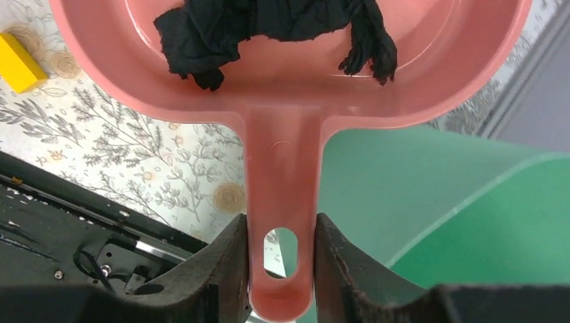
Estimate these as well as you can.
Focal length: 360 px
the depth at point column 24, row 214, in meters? 0.395 meters
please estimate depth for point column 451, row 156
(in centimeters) 22.6 centimeters
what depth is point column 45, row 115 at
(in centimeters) 37.5 centimeters
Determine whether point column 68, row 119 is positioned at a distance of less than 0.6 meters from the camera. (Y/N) Y
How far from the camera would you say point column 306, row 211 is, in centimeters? 12.8 centimeters
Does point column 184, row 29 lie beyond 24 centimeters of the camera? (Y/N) N
